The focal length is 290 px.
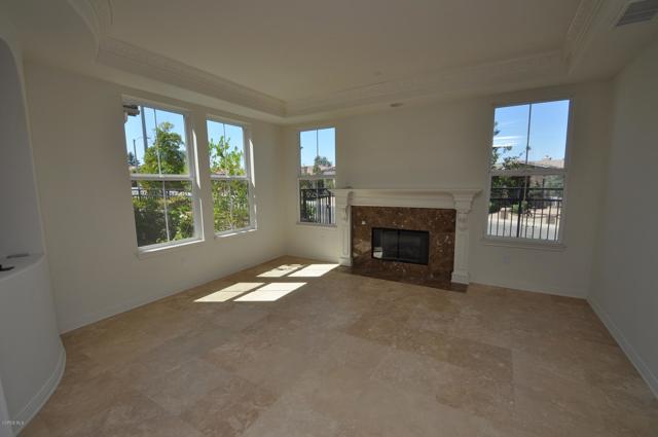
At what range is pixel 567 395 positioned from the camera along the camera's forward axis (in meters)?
2.01

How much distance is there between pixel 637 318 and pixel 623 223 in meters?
0.91

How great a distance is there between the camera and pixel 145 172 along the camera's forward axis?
359cm

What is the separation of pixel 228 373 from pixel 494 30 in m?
3.76

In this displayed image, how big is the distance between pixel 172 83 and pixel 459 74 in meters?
3.43

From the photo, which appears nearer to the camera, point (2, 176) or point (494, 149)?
point (2, 176)

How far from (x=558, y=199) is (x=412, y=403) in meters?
3.31

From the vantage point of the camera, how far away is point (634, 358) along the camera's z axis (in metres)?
2.34

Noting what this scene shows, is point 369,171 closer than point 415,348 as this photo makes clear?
No

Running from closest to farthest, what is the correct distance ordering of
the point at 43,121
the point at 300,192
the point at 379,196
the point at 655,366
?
the point at 655,366
the point at 43,121
the point at 379,196
the point at 300,192

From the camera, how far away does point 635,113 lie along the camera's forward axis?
2.66 metres

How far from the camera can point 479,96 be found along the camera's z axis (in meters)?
3.87

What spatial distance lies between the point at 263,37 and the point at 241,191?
8.94ft

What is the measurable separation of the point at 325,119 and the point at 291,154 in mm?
978

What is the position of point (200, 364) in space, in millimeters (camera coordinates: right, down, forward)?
(-1070, 1221, 2406)

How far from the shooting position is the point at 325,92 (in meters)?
4.32

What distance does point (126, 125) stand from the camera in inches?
133

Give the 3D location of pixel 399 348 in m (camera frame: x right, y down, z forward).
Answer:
(0.63, 1.17, 2.59)

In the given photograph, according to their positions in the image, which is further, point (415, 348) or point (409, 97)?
point (409, 97)

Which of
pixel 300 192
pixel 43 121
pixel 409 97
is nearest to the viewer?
pixel 43 121

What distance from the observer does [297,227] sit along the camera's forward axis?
5.75 m

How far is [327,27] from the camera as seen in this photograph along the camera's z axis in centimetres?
255

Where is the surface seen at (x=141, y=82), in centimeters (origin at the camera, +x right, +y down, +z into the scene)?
(-206, -149, 315)
